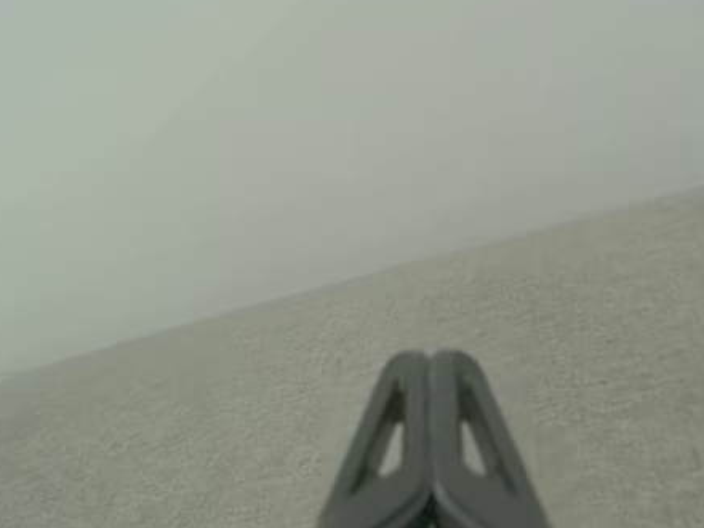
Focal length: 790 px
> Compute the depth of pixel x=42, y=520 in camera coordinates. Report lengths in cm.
37.2 centimetres
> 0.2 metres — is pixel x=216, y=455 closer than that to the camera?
nope
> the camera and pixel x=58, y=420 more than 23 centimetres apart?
yep
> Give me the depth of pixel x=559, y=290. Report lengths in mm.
390 millimetres
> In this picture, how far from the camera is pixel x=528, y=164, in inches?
25.9 inches
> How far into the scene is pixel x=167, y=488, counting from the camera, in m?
0.356 metres
